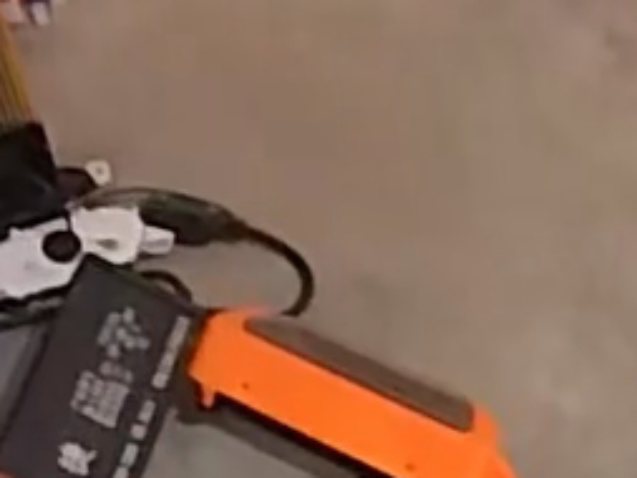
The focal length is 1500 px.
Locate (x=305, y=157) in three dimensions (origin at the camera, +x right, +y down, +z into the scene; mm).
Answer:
(-10, -68, 1255)

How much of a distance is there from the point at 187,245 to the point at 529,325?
10.91 inches

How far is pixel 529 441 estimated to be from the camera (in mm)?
1102

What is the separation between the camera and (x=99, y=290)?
1.08 meters

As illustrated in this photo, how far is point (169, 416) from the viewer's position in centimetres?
110.6

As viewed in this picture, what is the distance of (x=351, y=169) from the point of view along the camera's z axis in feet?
4.07

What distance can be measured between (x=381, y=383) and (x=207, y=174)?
26.8 centimetres

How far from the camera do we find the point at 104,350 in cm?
103.9

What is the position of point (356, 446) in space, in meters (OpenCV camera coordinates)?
(0.025, 0.141, 1.012)

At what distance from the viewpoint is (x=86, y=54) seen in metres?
1.35

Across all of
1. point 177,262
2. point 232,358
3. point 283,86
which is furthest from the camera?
point 283,86

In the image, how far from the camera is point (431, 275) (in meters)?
1.16

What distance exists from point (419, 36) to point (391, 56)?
0.03 meters

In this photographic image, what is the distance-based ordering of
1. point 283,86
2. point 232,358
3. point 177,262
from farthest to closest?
1. point 283,86
2. point 177,262
3. point 232,358

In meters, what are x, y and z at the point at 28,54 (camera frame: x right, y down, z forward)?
(-0.252, -0.161, 1.349)

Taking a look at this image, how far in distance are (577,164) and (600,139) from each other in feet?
0.16

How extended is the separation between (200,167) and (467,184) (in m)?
0.22

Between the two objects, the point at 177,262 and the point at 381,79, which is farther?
the point at 381,79

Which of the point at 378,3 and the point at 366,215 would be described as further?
the point at 378,3

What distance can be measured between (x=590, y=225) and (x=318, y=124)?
25.0 centimetres

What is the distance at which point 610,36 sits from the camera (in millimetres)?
1339

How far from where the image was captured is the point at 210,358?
1.07 m

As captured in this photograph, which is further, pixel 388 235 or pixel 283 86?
pixel 283 86
